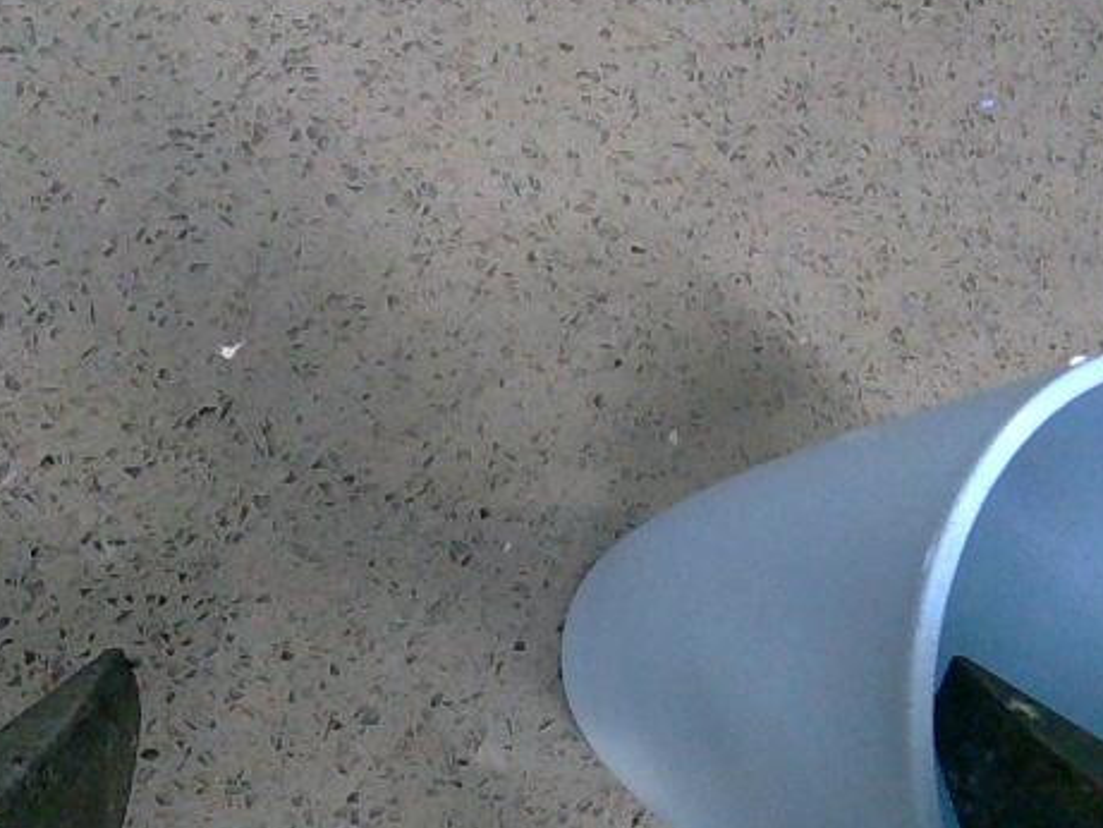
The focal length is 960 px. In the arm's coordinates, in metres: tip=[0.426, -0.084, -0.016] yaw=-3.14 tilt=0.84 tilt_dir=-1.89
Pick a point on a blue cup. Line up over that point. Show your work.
Blue cup: pixel (793, 683)
Where the gripper would land: (337, 737)
Offset right in the image ≈ 0.027 m
Offset up in the image ≈ 0.004 m
Image right, in the arm's axes = (cos(yaw), sin(yaw)) = (cos(-3.14), sin(-3.14)) = (-1.000, -0.002)
Image up, in the arm's axes = (-sin(yaw), cos(yaw)) = (0.002, -1.000)
Move = offset right × image right + offset up × image up = 0.027 × (-1.000, -0.002) + 0.004 × (0.002, -1.000) = (-0.027, -0.004) m
Goal = tip + move = (0.426, -0.084) + (-0.027, -0.004) = (0.399, -0.088) m
Length of the move = √((-0.027)² + (-0.004)²) = 0.027 m
Already lined up (within 0.02 m)? 0.027 ≥ 0.02, so no
